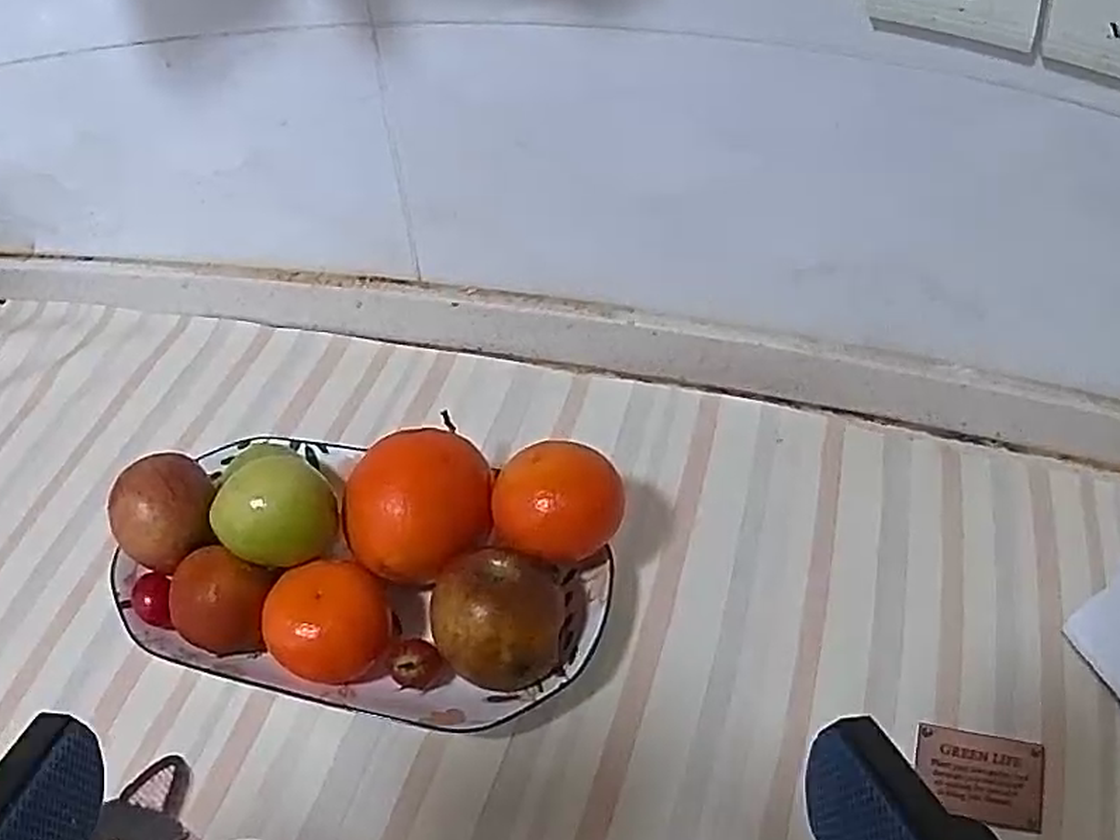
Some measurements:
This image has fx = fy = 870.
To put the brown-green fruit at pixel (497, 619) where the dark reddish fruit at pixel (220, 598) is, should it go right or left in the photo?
left
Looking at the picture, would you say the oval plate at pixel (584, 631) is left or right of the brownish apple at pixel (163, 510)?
right
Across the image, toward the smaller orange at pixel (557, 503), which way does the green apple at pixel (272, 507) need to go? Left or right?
right
